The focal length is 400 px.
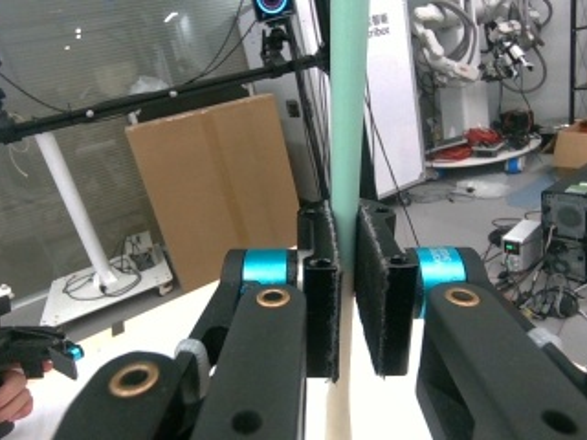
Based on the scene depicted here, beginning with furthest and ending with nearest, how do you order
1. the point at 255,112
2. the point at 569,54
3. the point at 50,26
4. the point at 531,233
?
the point at 569,54 → the point at 50,26 → the point at 255,112 → the point at 531,233

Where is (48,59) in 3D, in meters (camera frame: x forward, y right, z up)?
(2.274, -1.391, 0.913)

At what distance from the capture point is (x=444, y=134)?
304.9 cm

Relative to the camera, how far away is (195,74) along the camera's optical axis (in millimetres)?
2644

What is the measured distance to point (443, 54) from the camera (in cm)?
263.3

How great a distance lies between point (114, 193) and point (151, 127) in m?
0.852

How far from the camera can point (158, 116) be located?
80.83 inches

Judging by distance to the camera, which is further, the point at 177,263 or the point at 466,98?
the point at 466,98

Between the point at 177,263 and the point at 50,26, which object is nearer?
the point at 177,263

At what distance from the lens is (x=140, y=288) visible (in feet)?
6.944

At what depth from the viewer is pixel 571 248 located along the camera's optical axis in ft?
4.691

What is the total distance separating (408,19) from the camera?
2319mm

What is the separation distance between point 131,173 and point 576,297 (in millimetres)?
2409

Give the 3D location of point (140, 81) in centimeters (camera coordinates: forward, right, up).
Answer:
(250.7, -95.9, 86.9)

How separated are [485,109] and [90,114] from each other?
8.887 feet

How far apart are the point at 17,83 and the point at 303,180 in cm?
172.0

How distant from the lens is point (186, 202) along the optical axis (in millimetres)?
2011
